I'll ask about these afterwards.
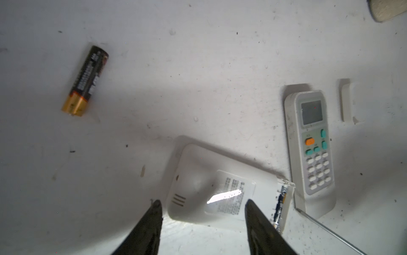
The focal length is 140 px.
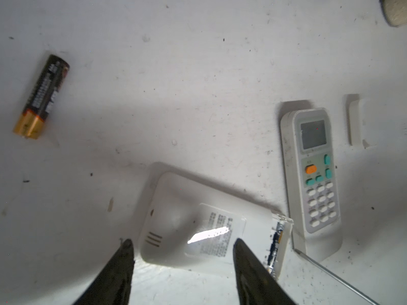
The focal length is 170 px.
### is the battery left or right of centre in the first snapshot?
left

